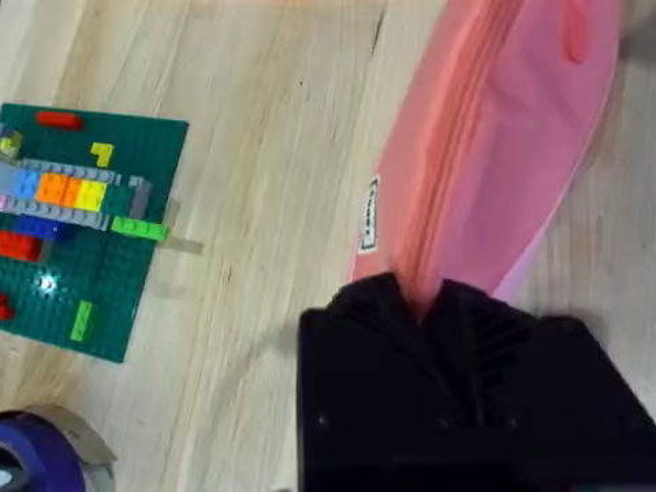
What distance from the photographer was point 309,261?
0.288 m

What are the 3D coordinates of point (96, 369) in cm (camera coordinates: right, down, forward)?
(-14.4, 7.7, 29.9)

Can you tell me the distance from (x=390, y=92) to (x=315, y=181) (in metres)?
0.069

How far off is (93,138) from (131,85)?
0.153 ft

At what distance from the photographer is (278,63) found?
0.323m

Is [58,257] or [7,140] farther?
[7,140]

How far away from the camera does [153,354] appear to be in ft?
0.964

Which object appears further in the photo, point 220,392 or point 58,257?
point 58,257

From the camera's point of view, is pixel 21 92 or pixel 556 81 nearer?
pixel 556 81

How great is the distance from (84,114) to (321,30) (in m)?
0.176

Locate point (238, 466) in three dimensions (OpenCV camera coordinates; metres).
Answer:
(-0.049, 0.121, 0.270)

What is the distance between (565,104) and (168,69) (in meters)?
0.251

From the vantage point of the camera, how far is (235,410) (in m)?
0.277

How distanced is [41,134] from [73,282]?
4.59 inches

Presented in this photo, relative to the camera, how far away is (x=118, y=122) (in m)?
0.335

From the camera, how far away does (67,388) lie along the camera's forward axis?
300 mm

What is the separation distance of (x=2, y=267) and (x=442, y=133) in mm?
303

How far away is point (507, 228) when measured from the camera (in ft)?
0.712

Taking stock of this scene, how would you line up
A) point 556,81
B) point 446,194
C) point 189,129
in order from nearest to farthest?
1. point 446,194
2. point 556,81
3. point 189,129

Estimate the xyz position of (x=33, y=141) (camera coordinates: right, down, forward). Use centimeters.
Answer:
(-21.3, -7.6, 34.5)

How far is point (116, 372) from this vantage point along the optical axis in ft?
0.971

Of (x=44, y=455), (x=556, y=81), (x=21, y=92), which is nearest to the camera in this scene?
(x=556, y=81)

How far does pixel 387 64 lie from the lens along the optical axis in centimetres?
30.7
